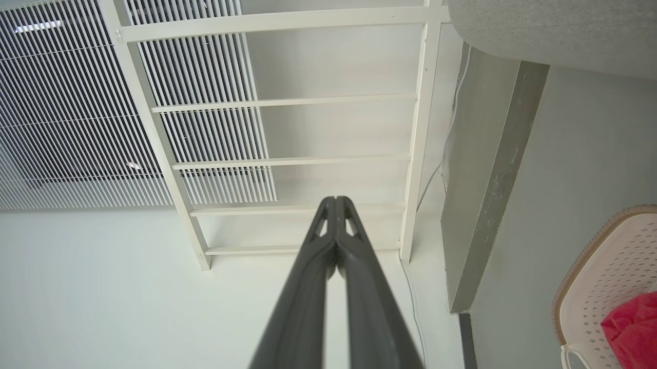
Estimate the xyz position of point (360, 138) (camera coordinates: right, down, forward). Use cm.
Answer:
(12.6, -18.0, 103.0)

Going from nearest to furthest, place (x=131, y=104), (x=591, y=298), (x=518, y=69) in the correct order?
(x=591, y=298)
(x=518, y=69)
(x=131, y=104)

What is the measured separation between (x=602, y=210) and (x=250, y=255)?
104.8 cm

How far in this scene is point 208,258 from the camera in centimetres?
101.9

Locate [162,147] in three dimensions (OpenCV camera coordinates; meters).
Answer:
(-0.541, -0.112, 0.799)

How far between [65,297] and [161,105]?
98.4 cm

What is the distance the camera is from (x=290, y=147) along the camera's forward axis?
105.2 cm

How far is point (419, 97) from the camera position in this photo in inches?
27.97

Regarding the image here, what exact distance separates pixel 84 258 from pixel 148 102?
84.8 cm

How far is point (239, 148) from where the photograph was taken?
83.6 centimetres

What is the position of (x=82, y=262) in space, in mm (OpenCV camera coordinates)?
(-1088, 354, 1049)

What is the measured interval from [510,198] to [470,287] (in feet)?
1.243

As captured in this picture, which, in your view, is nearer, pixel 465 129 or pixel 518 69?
pixel 518 69

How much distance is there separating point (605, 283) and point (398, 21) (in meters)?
0.674

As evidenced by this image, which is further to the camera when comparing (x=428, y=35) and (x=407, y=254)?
(x=407, y=254)

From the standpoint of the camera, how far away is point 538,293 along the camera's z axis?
0.600 m

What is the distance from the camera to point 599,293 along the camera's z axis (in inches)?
14.66

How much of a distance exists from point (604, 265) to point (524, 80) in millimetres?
412

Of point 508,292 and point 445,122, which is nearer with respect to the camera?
point 508,292

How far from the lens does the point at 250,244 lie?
1.039 m

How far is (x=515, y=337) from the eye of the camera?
68.4 cm

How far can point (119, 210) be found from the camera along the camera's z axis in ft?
3.657

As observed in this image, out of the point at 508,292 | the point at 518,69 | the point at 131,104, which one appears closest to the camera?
the point at 518,69
